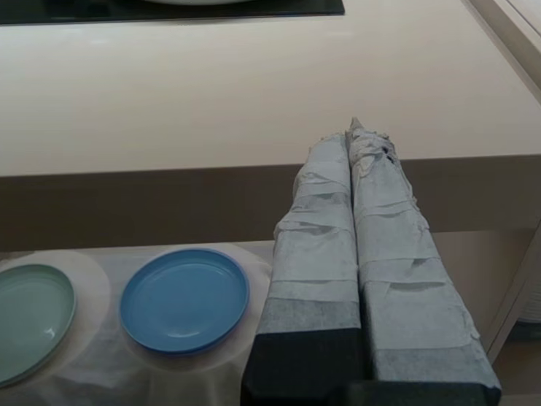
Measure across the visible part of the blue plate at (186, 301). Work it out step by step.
Real span ≈ 19.2 cm
Endpoints: (121, 301), (247, 301)
Span in the image = 247 - 121 = 126 px
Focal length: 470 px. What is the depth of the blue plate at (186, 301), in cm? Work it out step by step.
Distance from the camera = focal length × real span / span in the image = 470 × 19.2 / 126 = 71.6 cm
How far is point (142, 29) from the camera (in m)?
0.536
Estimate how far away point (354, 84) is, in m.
0.447
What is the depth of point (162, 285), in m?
0.751
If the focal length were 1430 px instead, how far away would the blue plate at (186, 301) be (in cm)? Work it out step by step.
Distance from the camera = focal length × real span / span in the image = 1430 × 19.2 / 126 = 217.9 cm
